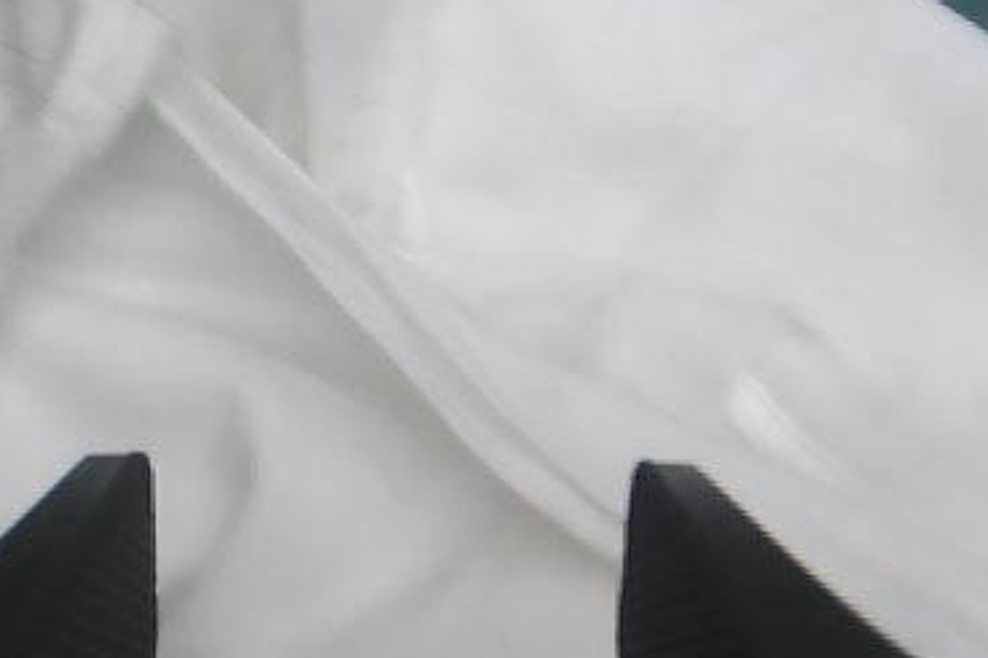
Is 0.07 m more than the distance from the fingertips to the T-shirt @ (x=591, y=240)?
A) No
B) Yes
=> A)
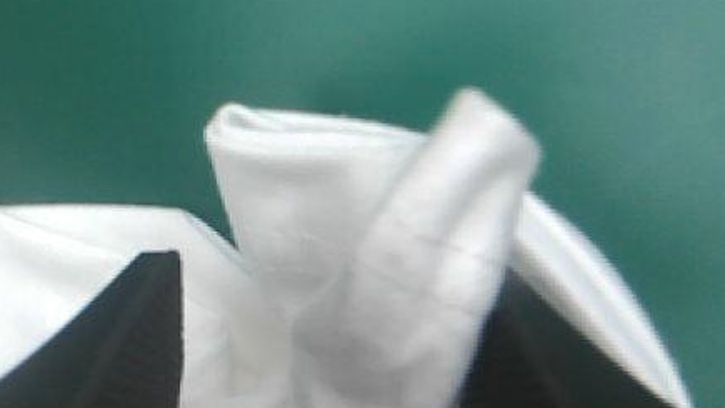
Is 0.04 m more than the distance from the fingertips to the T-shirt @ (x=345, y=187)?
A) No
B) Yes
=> B)
